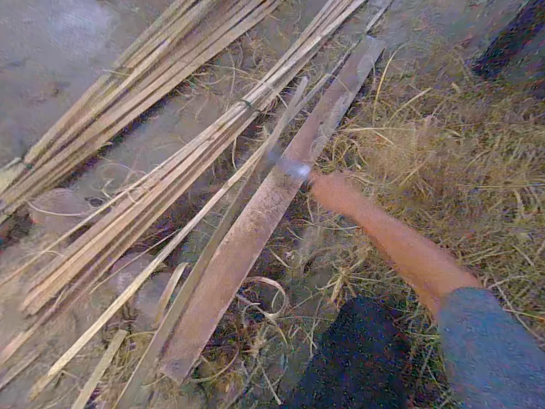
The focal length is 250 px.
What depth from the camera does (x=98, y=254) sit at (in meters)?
0.495

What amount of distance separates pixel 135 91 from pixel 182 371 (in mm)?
701

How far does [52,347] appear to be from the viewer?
53.2cm

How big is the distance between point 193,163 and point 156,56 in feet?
1.324

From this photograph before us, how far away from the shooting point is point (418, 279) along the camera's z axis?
0.454 meters

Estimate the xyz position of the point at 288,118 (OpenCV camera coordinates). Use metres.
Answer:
(0.043, -0.236, 0.699)

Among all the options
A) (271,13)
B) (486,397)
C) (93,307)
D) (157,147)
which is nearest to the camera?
(486,397)

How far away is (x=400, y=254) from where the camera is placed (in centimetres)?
50.7

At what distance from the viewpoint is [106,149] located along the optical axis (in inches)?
26.16

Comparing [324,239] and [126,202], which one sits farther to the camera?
[324,239]

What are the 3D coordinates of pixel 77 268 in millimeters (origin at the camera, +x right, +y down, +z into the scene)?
(-364, 119, 475)

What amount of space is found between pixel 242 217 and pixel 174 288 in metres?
0.193

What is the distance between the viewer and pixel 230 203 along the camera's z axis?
22.09 inches

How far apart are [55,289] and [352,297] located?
0.558m

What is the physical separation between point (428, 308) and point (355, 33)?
851 mm

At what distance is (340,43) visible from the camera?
0.824m

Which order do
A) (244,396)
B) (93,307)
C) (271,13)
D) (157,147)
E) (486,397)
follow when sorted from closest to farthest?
(486,397), (244,396), (93,307), (157,147), (271,13)

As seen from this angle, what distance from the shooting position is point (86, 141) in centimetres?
64.8

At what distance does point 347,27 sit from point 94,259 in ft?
3.241

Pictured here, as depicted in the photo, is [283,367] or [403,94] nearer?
[283,367]

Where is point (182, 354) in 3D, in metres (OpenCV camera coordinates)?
(-0.155, 0.259, 0.440)

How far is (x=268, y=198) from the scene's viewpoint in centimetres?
57.2
